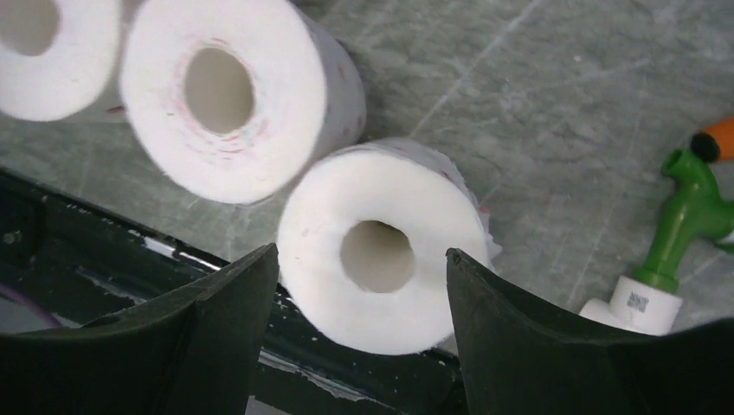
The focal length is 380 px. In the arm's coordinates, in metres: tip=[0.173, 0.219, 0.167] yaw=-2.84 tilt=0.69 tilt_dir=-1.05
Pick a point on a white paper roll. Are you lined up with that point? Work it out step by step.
White paper roll: pixel (383, 209)
Where the gripper would land if it went straight down: (377, 226)
Error right in the image ≈ 0.004 m
Error up in the image ≈ 0.008 m
Image right, in the arm's axes = (cos(yaw), sin(yaw)) = (cos(-2.84), sin(-2.84)) = (-0.955, -0.297)
Image up, in the arm's axes = (-sin(yaw), cos(yaw)) = (0.297, -0.955)
Move = error right × image right + error up × image up = 0.004 × (-0.955, -0.297) + 0.008 × (0.297, -0.955) = (-0.001, -0.009) m
Target = tip + move = (0.173, 0.219) + (-0.001, -0.009) = (0.172, 0.210) m
Distance to move = √((-0.001)² + (-0.009)²) = 0.009 m
Lined up (within 0.02 m)? 0.009 < 0.02, so yes
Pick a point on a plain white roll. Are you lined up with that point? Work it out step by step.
Plain white roll: pixel (243, 94)
Where the gripper would land if it went straight down: (377, 226)
Error right in the image ≈ -0.068 m
Error up in the image ≈ 0.065 m
Image right, in the arm's axes = (cos(yaw), sin(yaw)) = (cos(-2.84), sin(-2.84)) = (-0.955, -0.297)
Image up, in the arm's axes = (-sin(yaw), cos(yaw)) = (0.297, -0.955)
Move = error right × image right + error up × image up = -0.068 × (-0.955, -0.297) + 0.065 × (0.297, -0.955) = (0.084, -0.042) m
Target = tip + move = (0.173, 0.219) + (0.084, -0.042) = (0.257, 0.177) m
Distance to move = √(0.084² + (-0.042)²) = 0.094 m
Lined up (within 0.02 m)? 0.094 ≥ 0.02, so no
